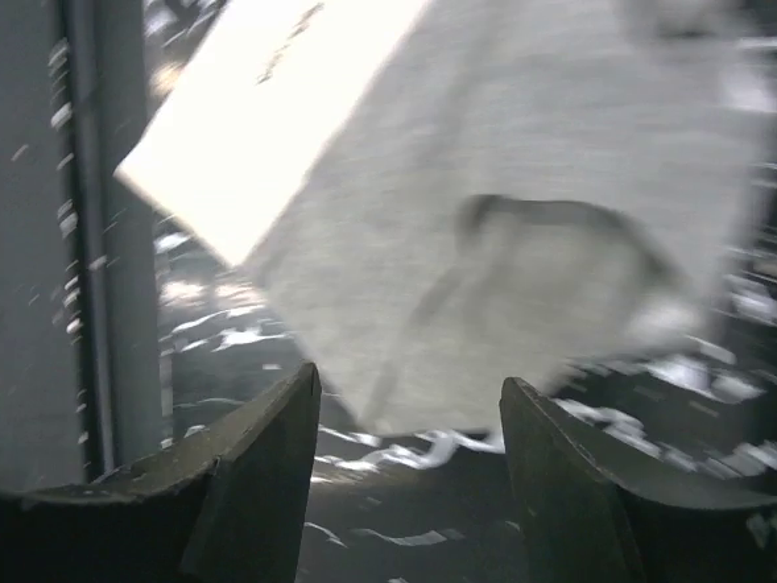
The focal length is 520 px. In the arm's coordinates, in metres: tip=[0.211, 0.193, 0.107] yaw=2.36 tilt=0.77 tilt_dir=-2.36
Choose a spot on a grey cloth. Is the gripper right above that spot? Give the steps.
Grey cloth: pixel (524, 99)
Spot straight below the gripper: (406, 341)
Offset right in the image ≈ 0.056 m
Offset up in the image ≈ 0.113 m
Image right, in the arm's axes = (cos(yaw), sin(yaw)) = (cos(2.36), sin(2.36)) = (-0.710, 0.704)
Image up, in the arm's axes = (-sin(yaw), cos(yaw)) = (-0.704, -0.710)
Move = offset right × image right + offset up × image up = 0.056 × (-0.710, 0.704) + 0.113 × (-0.704, -0.710) = (-0.119, -0.041) m
New position = tip + move = (0.211, 0.193) + (-0.119, -0.041) = (0.092, 0.152) m
Distance to move = √((-0.119)² + (-0.041)²) = 0.126 m
Lined up (within 0.02 m)? 0.126 ≥ 0.02, so no
